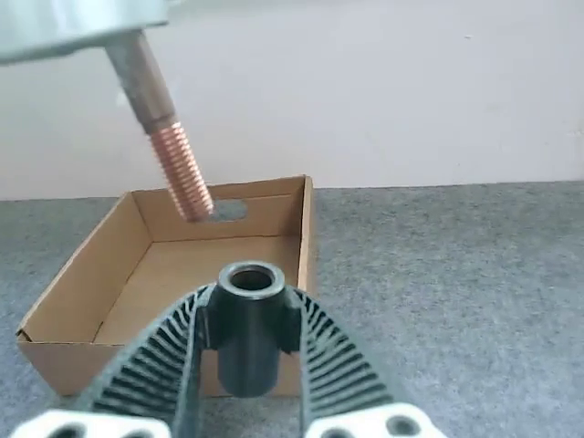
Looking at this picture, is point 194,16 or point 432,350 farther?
point 194,16

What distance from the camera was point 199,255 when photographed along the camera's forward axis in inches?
16.00

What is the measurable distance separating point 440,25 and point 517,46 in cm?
7.1

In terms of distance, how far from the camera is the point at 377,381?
0.086 meters

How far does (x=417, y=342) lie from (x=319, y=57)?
0.275 metres

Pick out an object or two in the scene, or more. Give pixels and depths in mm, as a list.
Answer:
- upright sleeve [250,342]: 110 mm
- box [274,211]: 397 mm

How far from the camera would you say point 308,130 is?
1.462 feet

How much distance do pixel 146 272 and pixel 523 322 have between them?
0.320 m

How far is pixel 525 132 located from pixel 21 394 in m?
0.494

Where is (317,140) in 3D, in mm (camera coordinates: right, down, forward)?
(20, -87, 450)

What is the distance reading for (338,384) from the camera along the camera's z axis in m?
0.086

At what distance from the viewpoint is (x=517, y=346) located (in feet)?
0.914

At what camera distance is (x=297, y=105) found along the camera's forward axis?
432mm

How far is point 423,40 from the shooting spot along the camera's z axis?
1.232 feet

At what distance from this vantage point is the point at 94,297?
32.9 cm

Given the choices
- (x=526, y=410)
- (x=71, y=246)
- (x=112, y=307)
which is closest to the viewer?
(x=526, y=410)

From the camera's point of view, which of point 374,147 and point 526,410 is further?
point 374,147

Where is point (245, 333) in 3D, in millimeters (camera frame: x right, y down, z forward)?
(-14, 30, 109)
